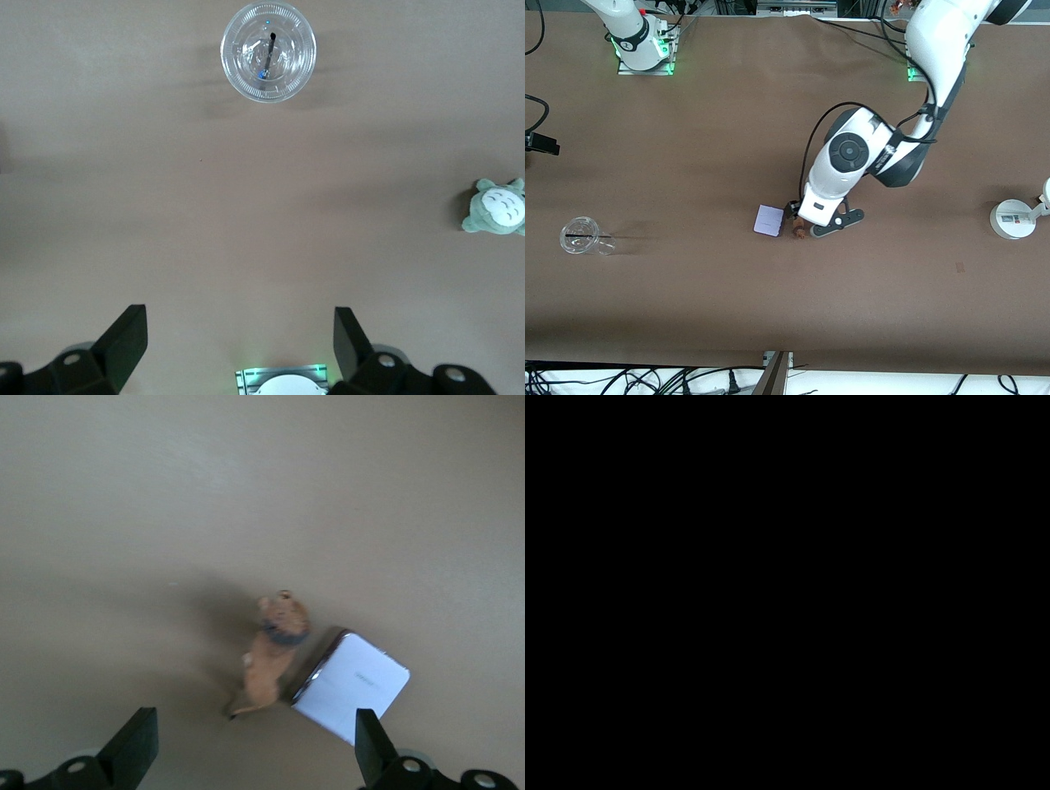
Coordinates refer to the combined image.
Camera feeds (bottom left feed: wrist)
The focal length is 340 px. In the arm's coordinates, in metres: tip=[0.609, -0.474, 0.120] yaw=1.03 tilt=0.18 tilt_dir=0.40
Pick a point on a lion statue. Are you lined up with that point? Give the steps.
Lion statue: at (276, 650)
Where the gripper would land: (244, 632)
Error right in the picture: about 0.020 m
Error up in the picture: about 0.003 m
Picture right, in the arm's axes = (cos(yaw), sin(yaw)) = (cos(1.03), sin(1.03)) = (0.515, 0.857)
Picture up, in the arm's axes = (-sin(yaw), cos(yaw)) = (-0.857, 0.515)
Move = error right * picture right + error up * picture up = 0.020 * (0.515, 0.857) + 0.003 * (-0.857, 0.515) = (0.008, 0.019) m
Goal = tip + move = (0.609, -0.474) + (0.008, 0.019) = (0.617, -0.455) m
Length of the move = sqrt(0.008^2 + 0.019^2) = 0.021 m
Lined up (within 0.02 m)? 0.021 >= 0.02, so no
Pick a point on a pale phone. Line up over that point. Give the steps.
Pale phone: at (353, 682)
Where the gripper would land: (244, 632)
Error right in the picture: about 0.093 m
Error up in the picture: about -0.048 m
Picture right, in the arm's axes = (cos(yaw), sin(yaw)) = (cos(1.03), sin(1.03)) = (0.515, 0.857)
Picture up, in the arm's axes = (-sin(yaw), cos(yaw)) = (-0.857, 0.515)
Move = error right * picture right + error up * picture up = 0.093 * (0.515, 0.857) + (-0.048) * (-0.857, 0.515) = (0.089, 0.055) m
Goal = tip + move = (0.609, -0.474) + (0.089, 0.055) = (0.698, -0.419) m
Length of the move = sqrt(0.089^2 + 0.055^2) = 0.105 m
Lined up already (within 0.02 m)? 0.105 >= 0.02, so no
